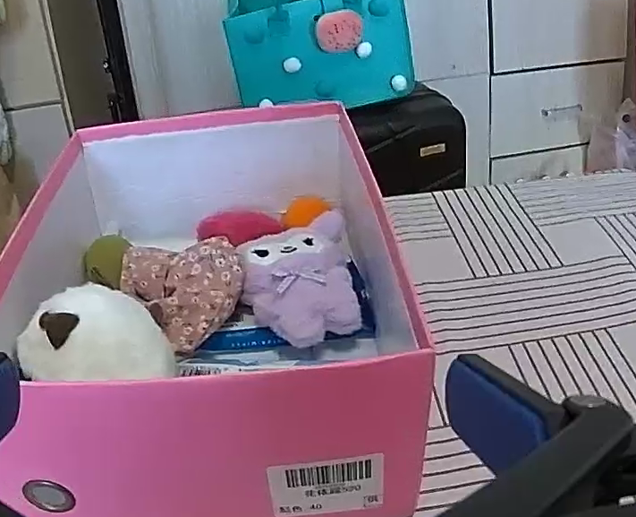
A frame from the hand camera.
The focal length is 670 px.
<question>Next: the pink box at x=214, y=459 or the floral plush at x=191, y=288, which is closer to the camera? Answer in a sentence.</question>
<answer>Between the pink box at x=214, y=459 and the floral plush at x=191, y=288, the one that comes first in depth is the pink box.</answer>
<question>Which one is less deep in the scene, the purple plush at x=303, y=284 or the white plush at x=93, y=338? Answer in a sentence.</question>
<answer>Comparing the purple plush at x=303, y=284 with the white plush at x=93, y=338, the nearer to the camera is the white plush.</answer>
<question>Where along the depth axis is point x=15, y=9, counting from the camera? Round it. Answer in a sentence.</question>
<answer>Looking through the camera, point x=15, y=9 is about 116 cm away.</answer>
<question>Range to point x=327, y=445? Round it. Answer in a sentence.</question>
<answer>From the viewpoint of this photo, point x=327, y=445 is 27 cm away.</answer>
